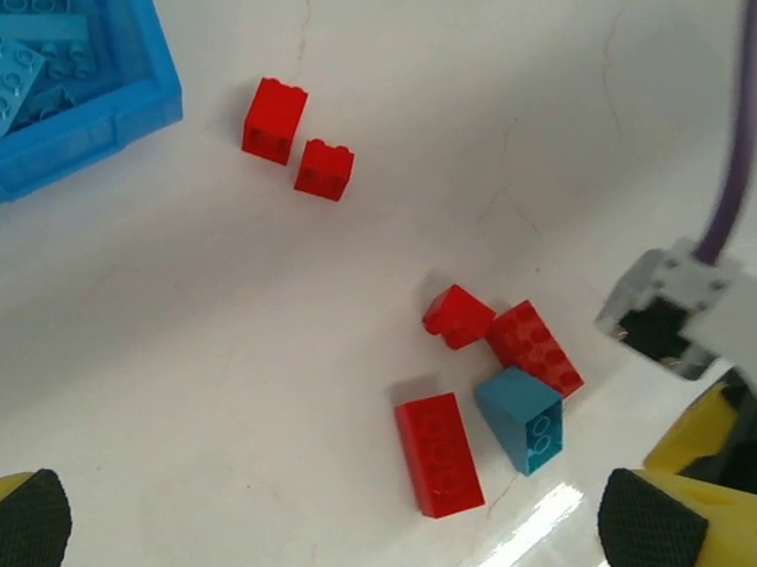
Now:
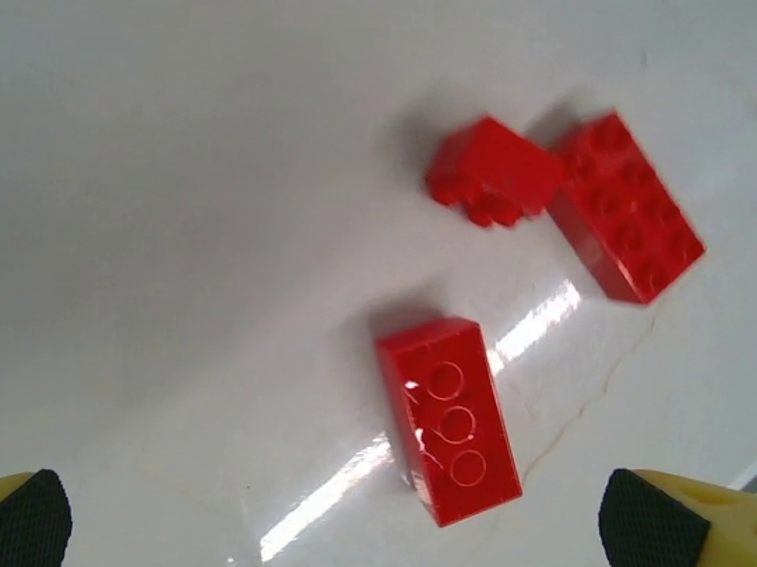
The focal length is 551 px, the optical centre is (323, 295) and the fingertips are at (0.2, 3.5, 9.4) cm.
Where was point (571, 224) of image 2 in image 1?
[505, 356]
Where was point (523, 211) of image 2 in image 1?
[475, 337]
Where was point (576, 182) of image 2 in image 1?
[508, 335]
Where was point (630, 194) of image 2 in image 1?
[537, 345]
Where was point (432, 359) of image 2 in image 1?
[428, 413]
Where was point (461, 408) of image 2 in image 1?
[446, 443]
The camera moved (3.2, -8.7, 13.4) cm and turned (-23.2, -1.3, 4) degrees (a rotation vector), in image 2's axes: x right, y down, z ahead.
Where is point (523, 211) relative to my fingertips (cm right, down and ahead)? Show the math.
In image 1: (475, 337)
Lens distortion: small
Corrected for the turn = (475, 337) rotated by (23.2, 1.3, -4) degrees = (492, 94)
Disparity in y = 94 − 211 = -117 px
Pixels from centre = 94 − 295 = -201 px
Depth = (focal length × move down − pixels from centre × move ahead) ÷ disparity = (551 × (-8.7) − (-201) × 13.4) ÷ (-117) = (-4793.7 − (-2693.4)) ÷ (-117) = -2100.3 ÷ (-117) = 18.0 cm
Right of the camera = (x − centre x) × depth ÷ focal length = (523 − 323) × 18.0 ÷ 551 = 6.5 cm
Down from the camera = (y − centre y) × depth ÷ focal length = (211 − 295) × 18.0 ÷ 551 = -2.7 cm
From the fingertips = (right, down, depth) − fingertips = (6.5, -2.7, 18.0) − (0.2, 3.5, 9.4) = (6.3, -6.2, 8.6) cm
Between the fingers? no
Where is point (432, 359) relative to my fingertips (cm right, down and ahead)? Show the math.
In image 1: (428, 413)
Lens distortion: small
Corrected for the turn = (428, 413) rotated by (23.2, 1.3, -4) degrees = (441, 179)
Disparity in y = 179 − 359 = -180 px
Pixels from centre = 179 − 295 = -116 px
Depth = (focal length × move down − pixels from centre × move ahead) ÷ disparity = (551 × (-8.7) − (-116) × 13.4) ÷ (-180) = (-4793.7 − (-1554.4)) ÷ (-180) = -3239.3 ÷ (-180) = 18.0 cm
Right of the camera = (x − centre x) × depth ÷ focal length = (432 − 323) × 18.0 ÷ 551 = 3.6 cm
Down from the camera = (y − centre y) × depth ÷ focal length = (359 − 295) × 18.0 ÷ 551 = 2.1 cm
From the fingertips = (right, down, depth) − fingertips = (3.6, 2.1, 18.0) − (0.2, 3.5, 9.4) = (3.4, -1.4, 8.6) cm
Between the fingers? no
